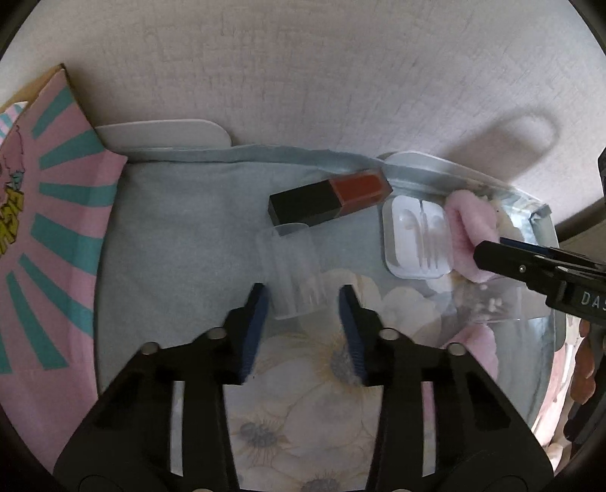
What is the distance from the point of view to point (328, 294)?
0.133m

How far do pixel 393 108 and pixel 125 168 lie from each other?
7.52 inches

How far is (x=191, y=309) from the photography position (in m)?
0.114

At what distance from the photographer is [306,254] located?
5.29 inches

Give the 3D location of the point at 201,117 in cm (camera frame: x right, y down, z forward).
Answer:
(-6.1, -7.8, 11.8)

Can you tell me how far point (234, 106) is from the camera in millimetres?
115

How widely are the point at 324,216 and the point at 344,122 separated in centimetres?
6.1

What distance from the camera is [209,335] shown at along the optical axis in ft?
0.258

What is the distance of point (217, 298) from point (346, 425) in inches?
4.18

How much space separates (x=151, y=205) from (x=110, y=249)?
4.0cm

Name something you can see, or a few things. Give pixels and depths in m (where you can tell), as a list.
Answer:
- floral tray (545, 227)
- lipstick (330, 197): 0.137 m

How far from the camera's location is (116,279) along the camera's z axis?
0.108m

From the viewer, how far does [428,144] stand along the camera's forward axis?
0.141 m

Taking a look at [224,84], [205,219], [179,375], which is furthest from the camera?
[205,219]

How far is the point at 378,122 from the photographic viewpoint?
12.8cm

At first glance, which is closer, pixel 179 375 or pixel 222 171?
pixel 179 375

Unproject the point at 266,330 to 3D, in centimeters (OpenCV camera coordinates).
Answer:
(-1.9, 4.6, 12.0)

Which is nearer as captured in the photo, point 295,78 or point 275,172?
point 295,78
